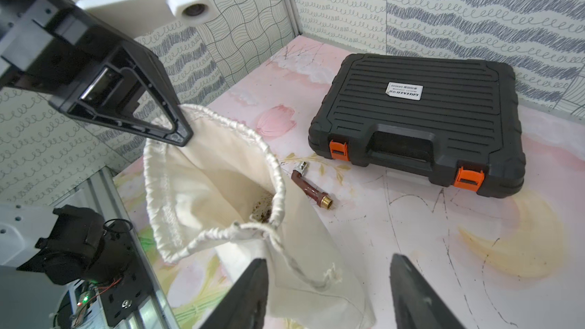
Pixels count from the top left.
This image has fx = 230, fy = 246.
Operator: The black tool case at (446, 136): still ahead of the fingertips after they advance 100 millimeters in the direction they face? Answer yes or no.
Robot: Yes.
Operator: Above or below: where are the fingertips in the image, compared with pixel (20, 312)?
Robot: Above.
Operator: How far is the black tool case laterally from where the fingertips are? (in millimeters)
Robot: right: 203
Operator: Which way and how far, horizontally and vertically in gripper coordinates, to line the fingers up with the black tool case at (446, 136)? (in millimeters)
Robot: right: 203, then down: 89
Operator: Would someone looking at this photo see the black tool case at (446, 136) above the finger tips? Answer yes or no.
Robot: Yes.
